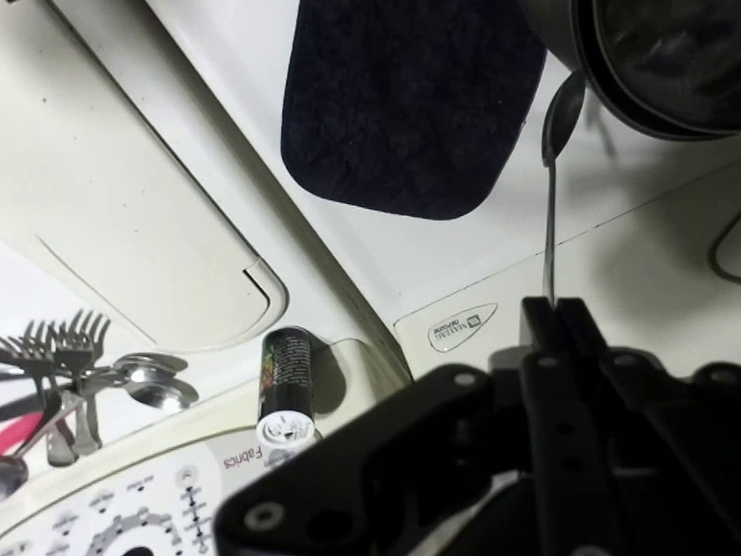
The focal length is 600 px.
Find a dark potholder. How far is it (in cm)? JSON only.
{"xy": [421, 53], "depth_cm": 36.1}
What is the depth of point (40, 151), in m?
0.341
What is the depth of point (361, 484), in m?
0.092
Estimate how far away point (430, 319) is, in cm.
50.8
